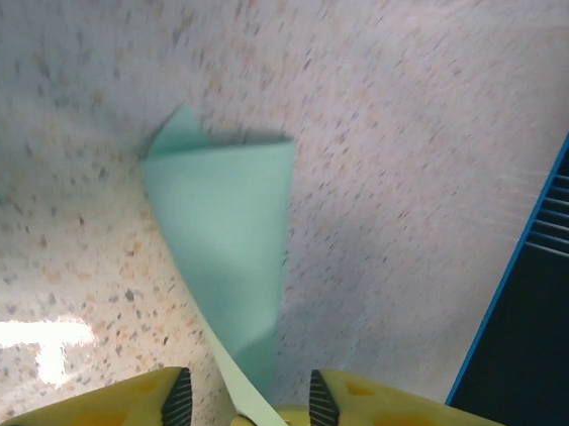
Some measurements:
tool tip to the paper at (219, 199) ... 0.076 m.
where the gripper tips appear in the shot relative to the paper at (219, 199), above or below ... Below.
